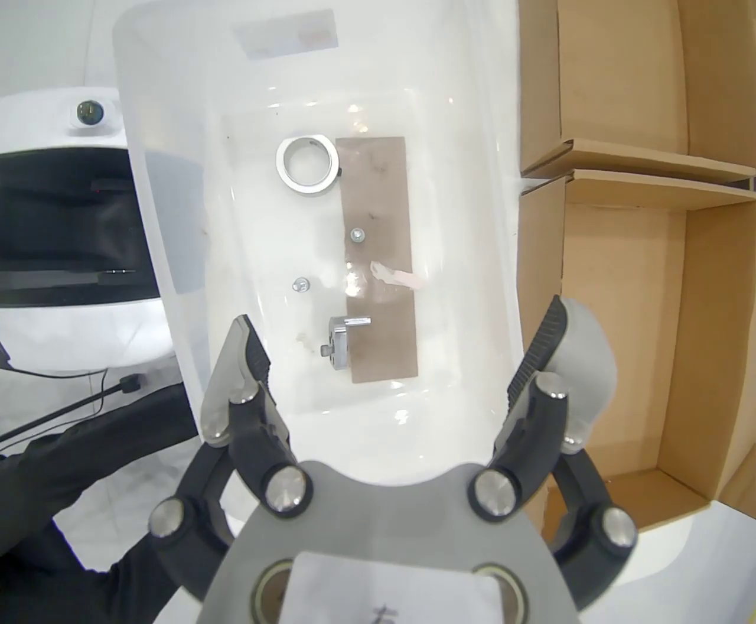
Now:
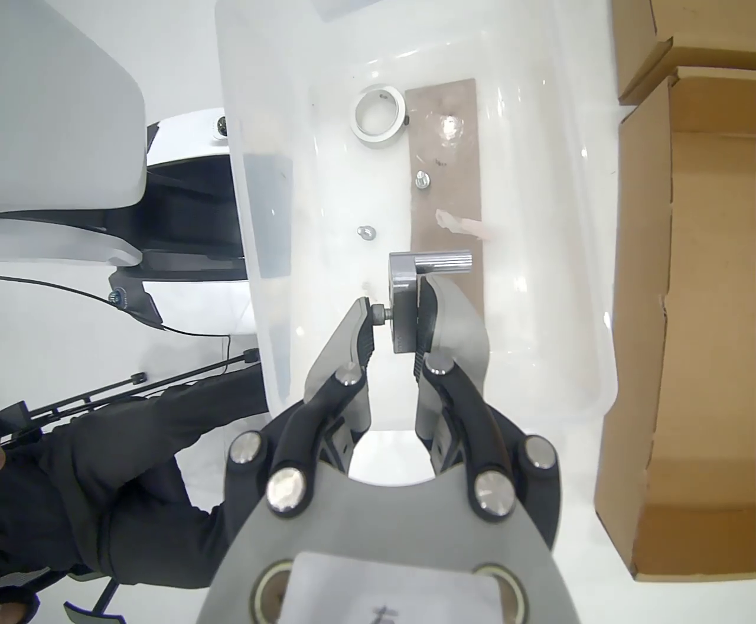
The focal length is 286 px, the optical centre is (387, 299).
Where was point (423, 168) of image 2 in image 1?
[357, 221]
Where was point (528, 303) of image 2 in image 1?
[451, 345]
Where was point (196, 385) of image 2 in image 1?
[68, 433]
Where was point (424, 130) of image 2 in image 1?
[357, 184]
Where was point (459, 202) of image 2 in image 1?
[392, 255]
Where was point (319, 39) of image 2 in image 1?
[241, 69]
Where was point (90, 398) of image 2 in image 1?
out of view
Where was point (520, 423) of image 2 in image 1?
[448, 446]
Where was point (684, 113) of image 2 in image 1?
[570, 196]
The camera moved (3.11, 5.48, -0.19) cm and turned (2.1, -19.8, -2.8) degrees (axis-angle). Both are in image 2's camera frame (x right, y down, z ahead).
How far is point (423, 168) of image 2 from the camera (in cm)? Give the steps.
Match in image 1: (357, 221)
Lens distortion: small
With the camera's turn undone = (357, 221) rotated by (-2.1, 19.8, 2.8) degrees = (461, 231)
Shift in y = 231 − 168 = 63 px
Pixels from centre = 231 − 299 = -68 px
Depth = (focal length × move down − pixels from centre × move ahead) ÷ shift = (286 × 5.48 − (-68) × (-0.19)) ÷ 63 = (1567.28 − 12.92) ÷ 63 = 1554.36 ÷ 63 = 24.7 cm
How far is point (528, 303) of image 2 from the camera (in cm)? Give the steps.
Match in image 1: (451, 345)
Lens distortion: small
With the camera's turn undone = (451, 345) rotated by (-2.1, 19.8, 2.8) degrees = (566, 370)
Shift in y = 370 − 303 = 67 px
Pixels from centre = 370 − 299 = 71 px
Depth = (focal length × move down − pixels from centre × move ahead) ÷ shift = (286 × 5.48 − 71 × (-0.19)) ÷ 67 = (1567.28 − (-13.49)) ÷ 67 = 1580.77 ÷ 67 = 23.6 cm
